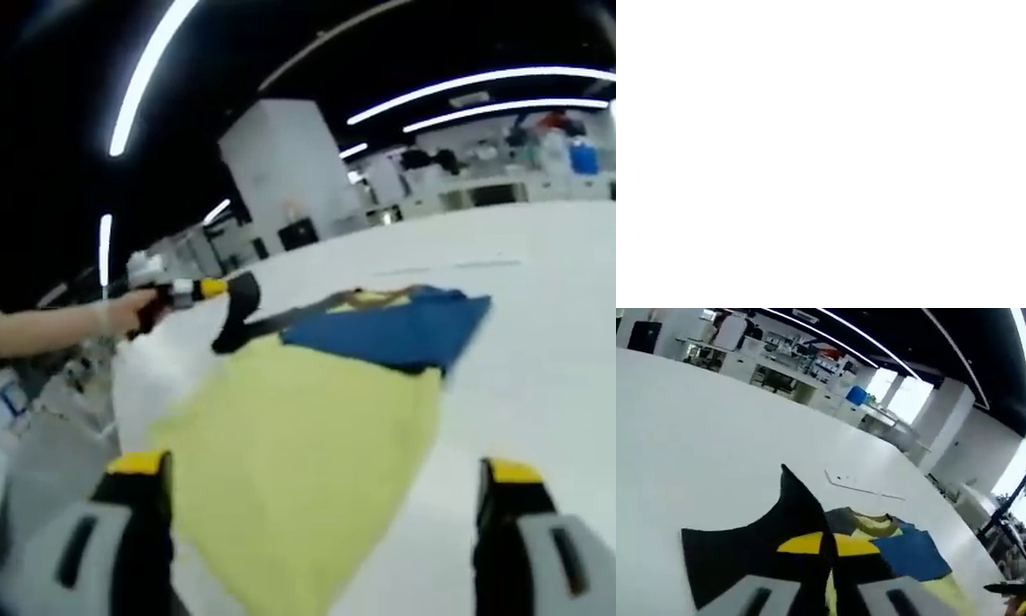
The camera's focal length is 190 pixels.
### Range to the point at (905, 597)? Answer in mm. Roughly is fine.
I'd estimate 48 millimeters.

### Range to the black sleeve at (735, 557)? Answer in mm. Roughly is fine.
I'd estimate 160 millimeters.

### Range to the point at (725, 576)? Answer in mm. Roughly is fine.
I'd estimate 134 millimeters.

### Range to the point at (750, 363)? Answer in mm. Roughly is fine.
I'd estimate 1797 millimeters.

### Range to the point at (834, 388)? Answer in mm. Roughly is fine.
I'd estimate 2388 millimeters.

